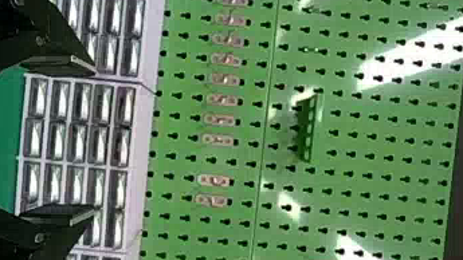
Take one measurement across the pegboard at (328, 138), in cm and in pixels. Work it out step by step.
True size ~ 76.3 cm
Opposite edges: (155, 123), (454, 150)
Apparent size = sqrt((454 - 155)**2 + (150 - 123)**2) = 300 px
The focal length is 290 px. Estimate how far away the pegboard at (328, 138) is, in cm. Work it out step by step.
Depth = focal length * true size / apparent size = 290 * 76.3 / 300 = 73.8 cm
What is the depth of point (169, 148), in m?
0.716
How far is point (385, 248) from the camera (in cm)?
73.5
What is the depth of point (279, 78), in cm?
72.3
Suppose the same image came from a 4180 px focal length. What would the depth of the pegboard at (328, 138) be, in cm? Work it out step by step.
Depth = focal length * true size / apparent size = 4180 * 76.3 / 300 = 1063.1 cm
